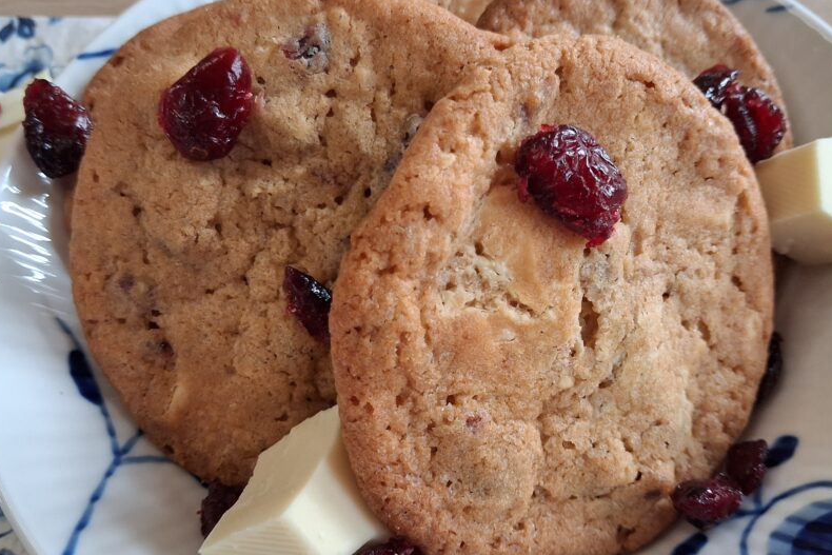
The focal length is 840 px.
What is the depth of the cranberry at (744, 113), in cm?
17.9
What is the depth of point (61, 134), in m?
0.16
